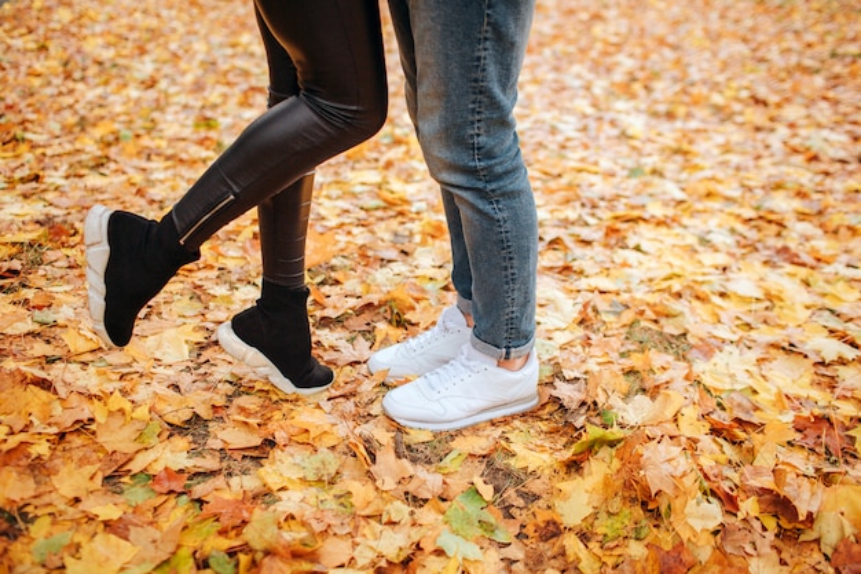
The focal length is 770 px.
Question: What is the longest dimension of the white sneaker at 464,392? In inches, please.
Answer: Approx. 11.2 inches

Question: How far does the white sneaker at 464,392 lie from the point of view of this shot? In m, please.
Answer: Approx. 1.386 meters

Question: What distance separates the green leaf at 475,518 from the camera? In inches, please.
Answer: Approx. 48.9 inches

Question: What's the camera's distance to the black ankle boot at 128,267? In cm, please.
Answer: Approx. 124.1 centimeters

